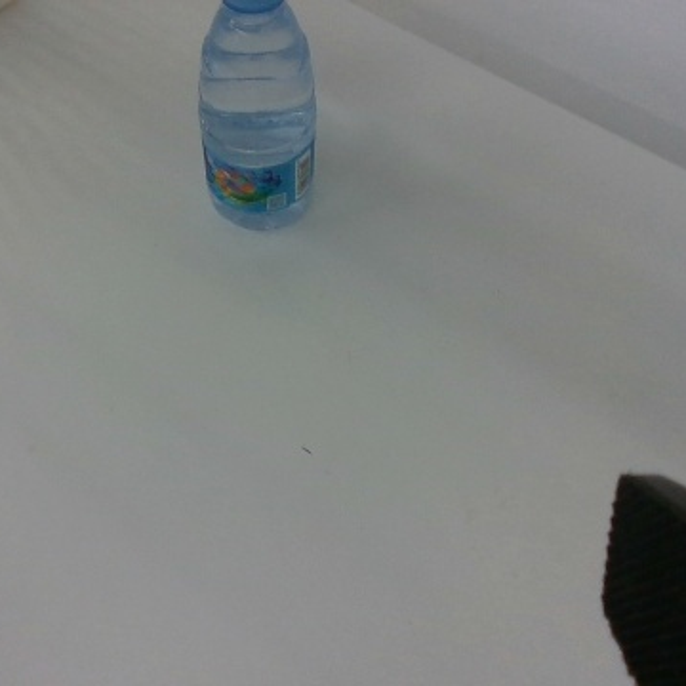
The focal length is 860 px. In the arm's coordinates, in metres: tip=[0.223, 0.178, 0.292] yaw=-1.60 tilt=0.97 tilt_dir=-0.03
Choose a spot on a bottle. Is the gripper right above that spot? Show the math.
Bottle: pixel (258, 119)
Spot straight below the gripper: below the image
Gap right in the image ≈ -0.009 m
Gap up in the image ≈ 0.326 m
Image right, in the arm's axes = (cos(yaw), sin(yaw)) = (cos(-1.60), sin(-1.60)) = (-0.029, -1.000)
Image up, in the arm's axes = (-sin(yaw), cos(yaw)) = (1.000, -0.029)
Move = gap right × image right + gap up × image up = -0.009 × (-0.029, -1.000) + 0.326 × (1.000, -0.029) = (0.326, 0.000) m
New position = tip + move = (0.223, 0.178) + (0.326, 0.000) = (0.549, 0.178) m
Distance to move = √(0.326² + 0.000²) = 0.326 m
Lined up (within 0.02 m)? 0.326 ≥ 0.02, so no
